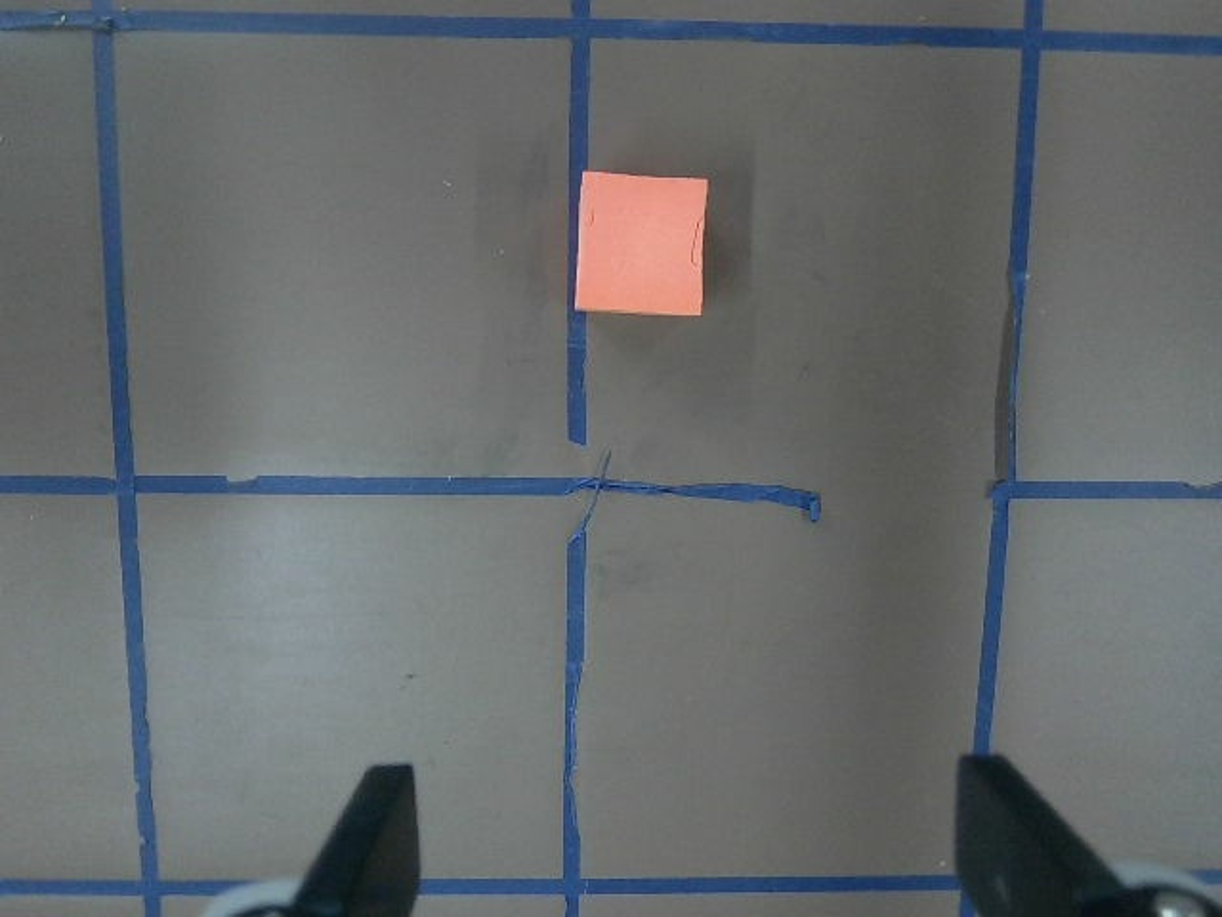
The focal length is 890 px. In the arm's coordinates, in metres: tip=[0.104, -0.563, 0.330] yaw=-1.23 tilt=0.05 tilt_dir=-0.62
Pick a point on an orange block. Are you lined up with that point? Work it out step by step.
Orange block: pixel (642, 224)
Spot straight below the gripper: (618, 520)
Gap right in the image ≈ 0.013 m
Gap up in the image ≈ 0.149 m
Image right, in the arm's axes = (cos(yaw), sin(yaw)) = (cos(-1.23), sin(-1.23)) = (0.334, -0.942)
Image up, in the arm's axes = (-sin(yaw), cos(yaw)) = (0.942, 0.334)
Move = gap right · image right + gap up · image up = 0.013 · (0.334, -0.942) + 0.149 · (0.942, 0.334) = (0.145, 0.038) m
New position = tip + move = (0.104, -0.563) + (0.145, 0.038) = (0.249, -0.525) m
Distance to move = √(0.145² + 0.038²) = 0.150 m
Lined up (within 0.02 m)? 0.150 ≥ 0.02, so no
